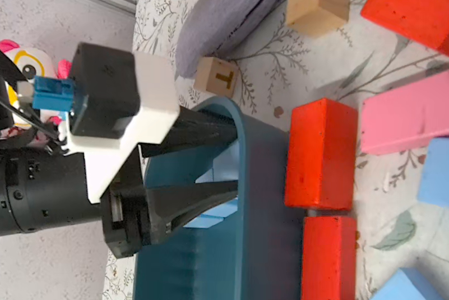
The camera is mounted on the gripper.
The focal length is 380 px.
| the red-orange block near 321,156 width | 1.5 in |
